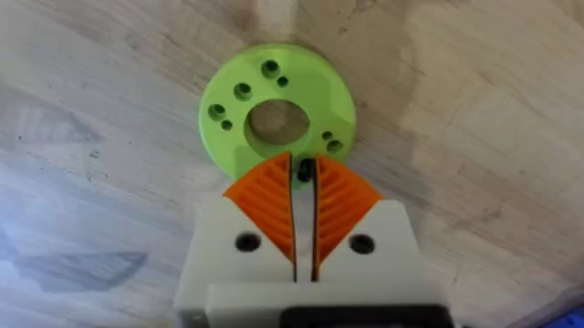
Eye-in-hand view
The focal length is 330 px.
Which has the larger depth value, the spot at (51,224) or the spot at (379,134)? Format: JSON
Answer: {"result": "spot at (51,224)"}
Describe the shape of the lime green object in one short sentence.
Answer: It is a round ring with a large hole in the middle and several smaller holes around it.
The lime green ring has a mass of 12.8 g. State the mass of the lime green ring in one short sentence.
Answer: The lime green ring has a mass of 12.8 g.
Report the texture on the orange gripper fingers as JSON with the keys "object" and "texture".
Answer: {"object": "orange gripper fingers", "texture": "ridged"}
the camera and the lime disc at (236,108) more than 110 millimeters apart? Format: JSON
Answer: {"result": true}
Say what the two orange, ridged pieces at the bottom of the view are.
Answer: They are the fingertips of the gripper.
